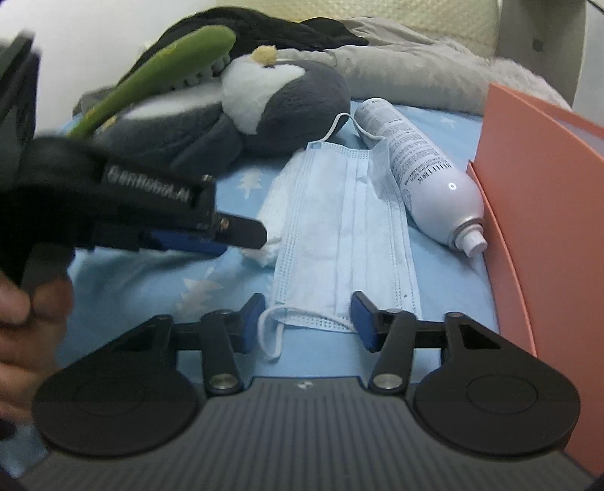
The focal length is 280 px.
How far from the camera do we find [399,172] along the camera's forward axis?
224 millimetres

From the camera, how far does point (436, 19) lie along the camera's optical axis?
117.3cm

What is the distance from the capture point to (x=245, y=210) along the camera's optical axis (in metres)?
0.235

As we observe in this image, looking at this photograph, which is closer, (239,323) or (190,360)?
(239,323)

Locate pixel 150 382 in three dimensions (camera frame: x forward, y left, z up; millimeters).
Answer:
(50, 36, -34)

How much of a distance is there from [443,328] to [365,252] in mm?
111

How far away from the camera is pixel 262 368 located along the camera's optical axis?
0.443 ft

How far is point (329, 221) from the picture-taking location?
209 millimetres

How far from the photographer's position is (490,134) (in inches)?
7.70

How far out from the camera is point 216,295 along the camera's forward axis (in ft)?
0.558

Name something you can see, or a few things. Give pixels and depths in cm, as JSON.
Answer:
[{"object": "folded white cloth", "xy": [274, 219], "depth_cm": 21.6}, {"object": "face mask", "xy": [345, 242], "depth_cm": 19.8}]

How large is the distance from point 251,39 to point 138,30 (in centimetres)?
154.9

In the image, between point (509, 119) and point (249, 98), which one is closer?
point (509, 119)

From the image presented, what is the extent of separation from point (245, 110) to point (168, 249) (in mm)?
151

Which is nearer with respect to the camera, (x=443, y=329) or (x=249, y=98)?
(x=443, y=329)

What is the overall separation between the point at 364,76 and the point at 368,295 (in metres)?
0.408

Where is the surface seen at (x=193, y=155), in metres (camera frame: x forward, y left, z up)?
(0.245, 0.108, 0.075)

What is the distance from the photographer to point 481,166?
215 mm
